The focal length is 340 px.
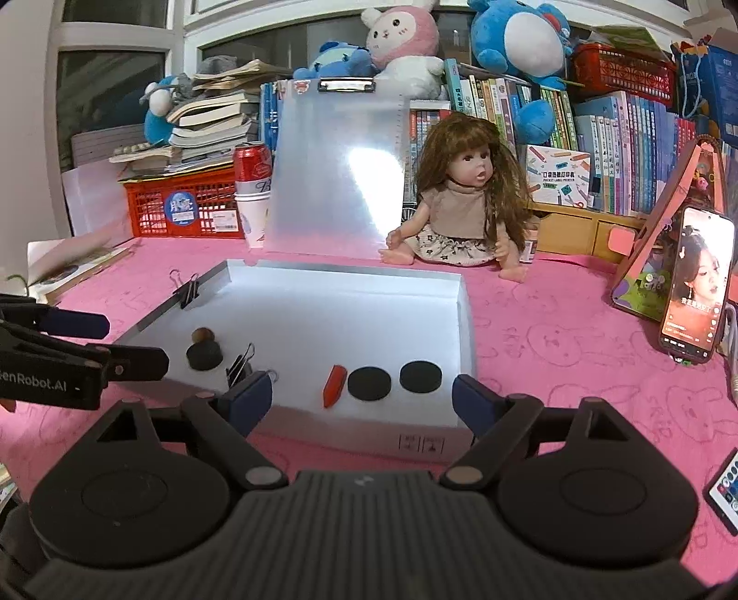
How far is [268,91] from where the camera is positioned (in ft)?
1.730

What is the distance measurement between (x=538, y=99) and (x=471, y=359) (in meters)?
0.512

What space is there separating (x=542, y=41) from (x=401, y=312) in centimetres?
55.7

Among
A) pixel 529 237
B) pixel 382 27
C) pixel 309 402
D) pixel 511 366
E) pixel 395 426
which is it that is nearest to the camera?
pixel 395 426

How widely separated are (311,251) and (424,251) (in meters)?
0.177

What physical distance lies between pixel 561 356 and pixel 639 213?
427 millimetres

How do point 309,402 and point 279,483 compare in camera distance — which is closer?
point 279,483

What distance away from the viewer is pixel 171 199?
652 millimetres

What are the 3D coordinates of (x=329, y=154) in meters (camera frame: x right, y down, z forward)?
(-0.059, -0.230, 0.538)

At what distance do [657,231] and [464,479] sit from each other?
42.1 centimetres

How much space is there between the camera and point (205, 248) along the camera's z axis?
0.592 meters

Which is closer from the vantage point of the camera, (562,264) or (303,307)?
(303,307)

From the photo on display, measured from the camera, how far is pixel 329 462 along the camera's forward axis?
19.5cm

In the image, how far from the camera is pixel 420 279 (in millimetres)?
383

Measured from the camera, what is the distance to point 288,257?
0.527m

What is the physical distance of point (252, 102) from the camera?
1.764ft

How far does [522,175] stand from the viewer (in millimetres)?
456

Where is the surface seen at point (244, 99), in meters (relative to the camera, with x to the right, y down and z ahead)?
(-0.218, -0.349, 0.523)

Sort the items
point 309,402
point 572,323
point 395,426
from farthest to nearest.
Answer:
point 572,323 → point 309,402 → point 395,426

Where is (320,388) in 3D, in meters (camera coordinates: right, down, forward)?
(-0.034, 0.074, 0.258)

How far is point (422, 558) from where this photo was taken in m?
0.037

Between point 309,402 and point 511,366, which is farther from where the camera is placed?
point 511,366

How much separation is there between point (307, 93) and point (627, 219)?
1.990 feet
